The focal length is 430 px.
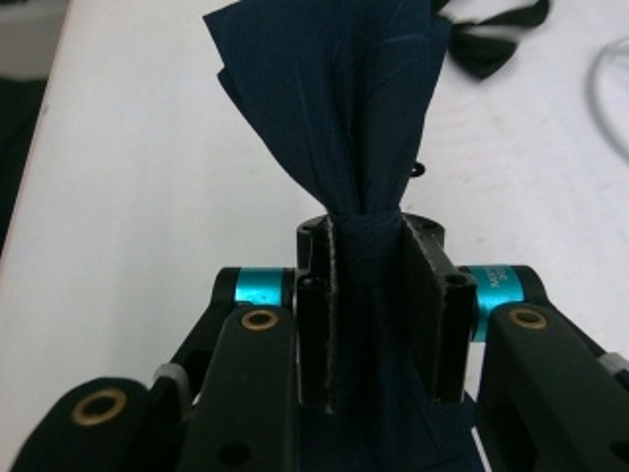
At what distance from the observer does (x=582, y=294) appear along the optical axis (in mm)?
192

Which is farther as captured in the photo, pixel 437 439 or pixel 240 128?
pixel 240 128

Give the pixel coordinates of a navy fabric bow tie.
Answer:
(339, 109)

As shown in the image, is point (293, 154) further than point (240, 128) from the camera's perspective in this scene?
No

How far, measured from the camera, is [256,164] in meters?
0.229

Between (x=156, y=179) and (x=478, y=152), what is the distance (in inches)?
6.82

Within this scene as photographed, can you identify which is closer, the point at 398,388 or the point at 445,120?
the point at 398,388

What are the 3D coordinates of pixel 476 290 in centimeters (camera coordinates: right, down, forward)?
(2.9, 1.0, 7.5)

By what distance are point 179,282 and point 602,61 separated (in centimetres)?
27.8

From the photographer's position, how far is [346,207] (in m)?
0.098

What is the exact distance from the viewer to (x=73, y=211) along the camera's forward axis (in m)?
0.217

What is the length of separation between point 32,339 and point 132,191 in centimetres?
8.2

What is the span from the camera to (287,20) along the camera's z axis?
0.088m

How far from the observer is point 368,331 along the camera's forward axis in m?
0.100

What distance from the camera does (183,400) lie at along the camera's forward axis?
6.5cm

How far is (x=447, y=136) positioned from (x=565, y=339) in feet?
0.625

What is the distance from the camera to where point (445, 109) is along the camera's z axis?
24.6 centimetres

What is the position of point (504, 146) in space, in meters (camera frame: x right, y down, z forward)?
(0.104, -0.049, 0.233)
